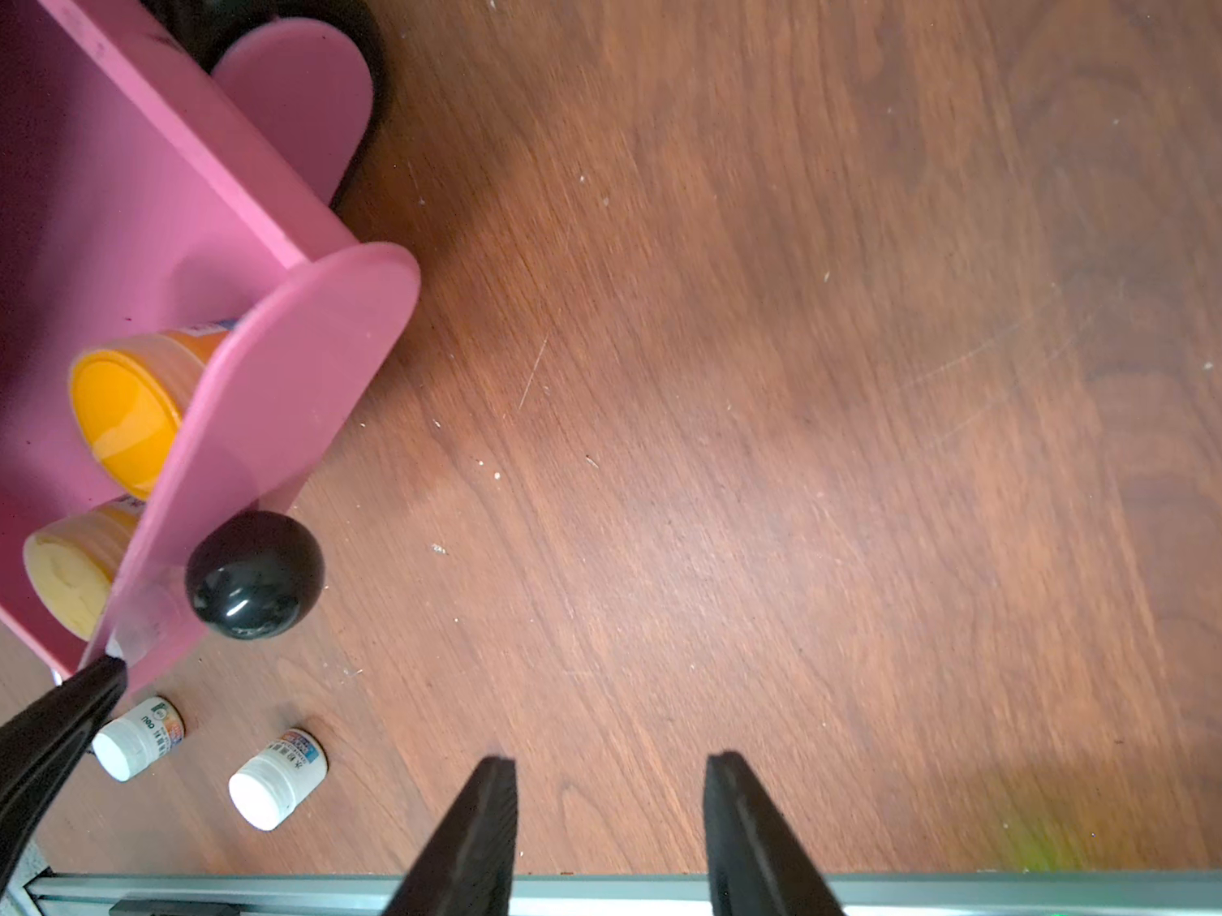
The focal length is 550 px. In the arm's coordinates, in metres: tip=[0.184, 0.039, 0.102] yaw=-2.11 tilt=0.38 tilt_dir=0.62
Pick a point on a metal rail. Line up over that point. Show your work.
Metal rail: at (958, 903)
Spot straight below the gripper: (723, 555)
Gap right in the image ≈ 0.087 m
Gap up in the image ≈ -0.109 m
Image right, in the arm's axes = (cos(yaw), sin(yaw)) = (cos(-2.11), sin(-2.11)) = (-0.513, -0.858)
Image up, in the arm's axes = (-sin(yaw), cos(yaw)) = (0.858, -0.513)
Move = gap right · image right + gap up · image up = 0.087 · (-0.513, -0.858) + (-0.109) · (0.858, -0.513) = (-0.138, -0.019) m
New position = tip + move = (0.184, 0.039) + (-0.138, -0.019) = (0.046, 0.020) m
Length of the move = √((-0.138)² + (-0.019)²) = 0.139 m
Lined up to begin with (within 0.02 m)? 0.139 ≥ 0.02, so no
